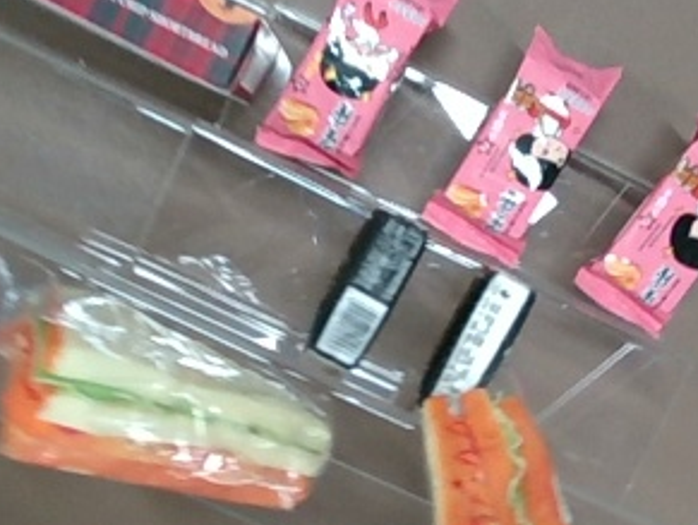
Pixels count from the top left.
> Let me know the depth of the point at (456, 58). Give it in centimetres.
55.8 centimetres, roughly.
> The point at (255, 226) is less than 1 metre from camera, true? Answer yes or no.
Yes
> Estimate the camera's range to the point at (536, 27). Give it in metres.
Somewhere near 0.557 metres.
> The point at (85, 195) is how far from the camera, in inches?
Close to 22.0 inches.
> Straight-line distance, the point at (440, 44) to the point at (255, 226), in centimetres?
That's roughly 15.4 centimetres.
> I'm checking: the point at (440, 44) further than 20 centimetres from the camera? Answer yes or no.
Yes
